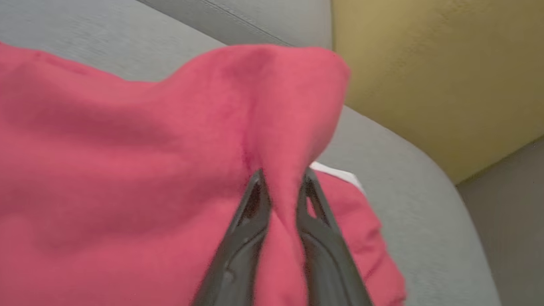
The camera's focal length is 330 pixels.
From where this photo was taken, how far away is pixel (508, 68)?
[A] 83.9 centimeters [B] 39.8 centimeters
B
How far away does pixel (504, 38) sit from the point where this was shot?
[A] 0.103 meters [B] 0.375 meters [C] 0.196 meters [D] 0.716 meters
B
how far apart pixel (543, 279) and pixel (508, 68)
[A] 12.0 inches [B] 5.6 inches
A
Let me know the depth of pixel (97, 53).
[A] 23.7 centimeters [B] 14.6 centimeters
A
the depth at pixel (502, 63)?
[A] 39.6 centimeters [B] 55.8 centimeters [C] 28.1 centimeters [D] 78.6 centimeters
A
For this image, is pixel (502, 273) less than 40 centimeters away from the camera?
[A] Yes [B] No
B
